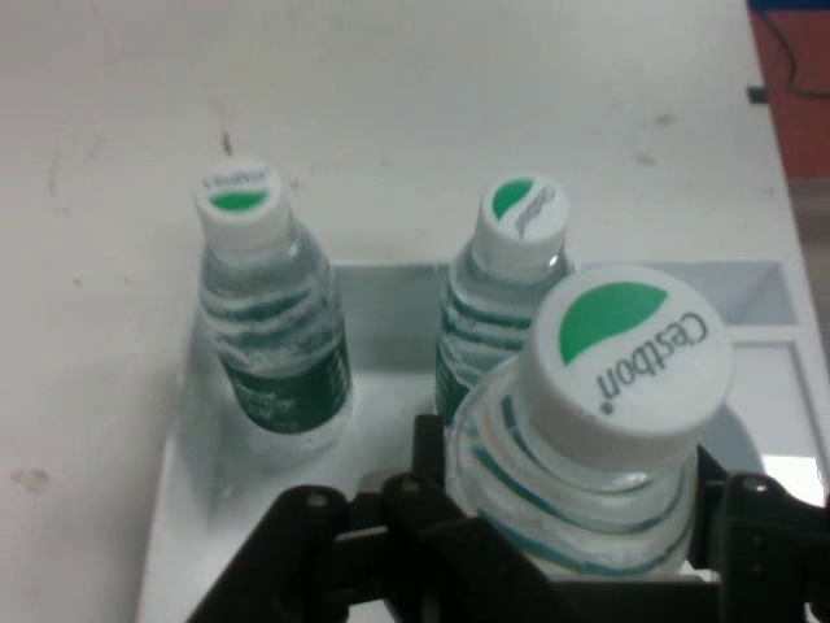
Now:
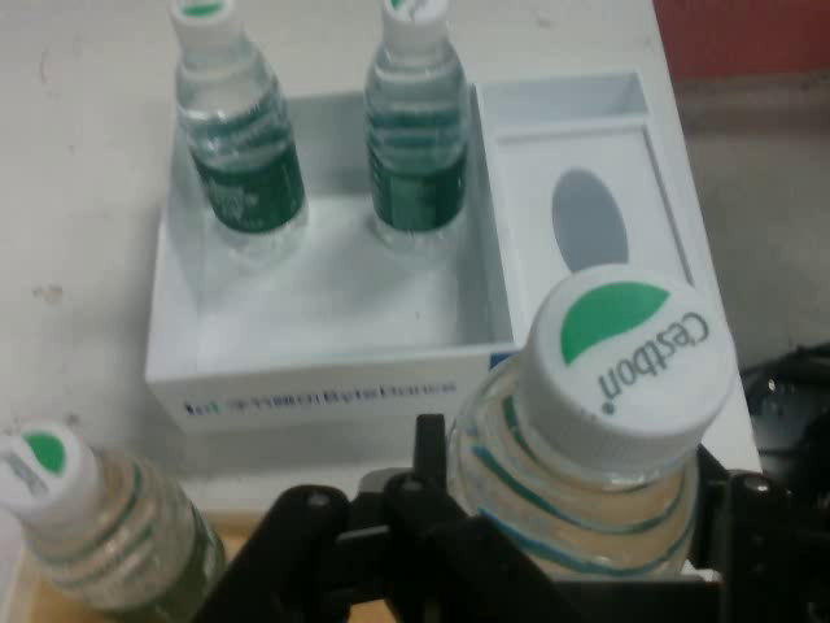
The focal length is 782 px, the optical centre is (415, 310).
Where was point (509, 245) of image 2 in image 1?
hidden
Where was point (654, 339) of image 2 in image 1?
moved
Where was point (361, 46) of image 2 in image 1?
[426, 176]
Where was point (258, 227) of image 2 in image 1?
[291, 429]
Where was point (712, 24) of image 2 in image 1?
[800, 124]
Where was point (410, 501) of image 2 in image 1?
on the gripper
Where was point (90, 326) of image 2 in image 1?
[74, 531]
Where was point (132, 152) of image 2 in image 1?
[150, 296]
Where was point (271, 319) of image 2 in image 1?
hidden
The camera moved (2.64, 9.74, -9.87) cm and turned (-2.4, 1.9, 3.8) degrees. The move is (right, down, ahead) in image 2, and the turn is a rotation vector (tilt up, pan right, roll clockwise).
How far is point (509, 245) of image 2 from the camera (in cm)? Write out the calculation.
In image 1: hidden, so can't triangulate
Depth ≈ 43.6 cm
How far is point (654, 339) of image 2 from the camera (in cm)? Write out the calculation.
In image 1: it moved, so can't triangulate
Depth ≈ 13.1 cm
